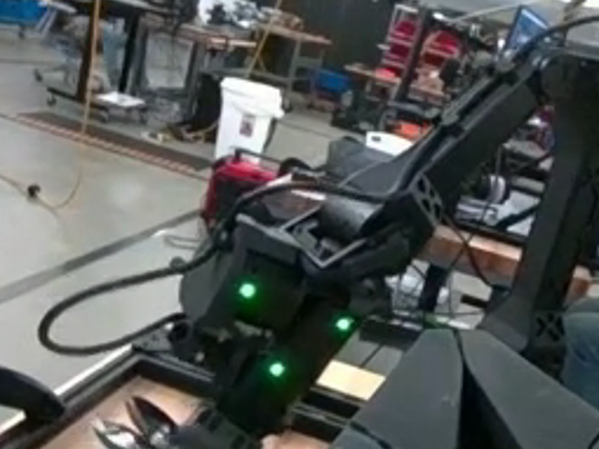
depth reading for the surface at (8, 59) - 19.6 ft.
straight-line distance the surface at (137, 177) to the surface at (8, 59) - 6.1 ft.
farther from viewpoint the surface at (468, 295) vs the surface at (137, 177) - The surface at (137, 177).
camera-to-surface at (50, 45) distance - 19.9 ft.
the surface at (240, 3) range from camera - 17.8 ft.
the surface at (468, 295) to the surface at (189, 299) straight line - 9.2 ft.
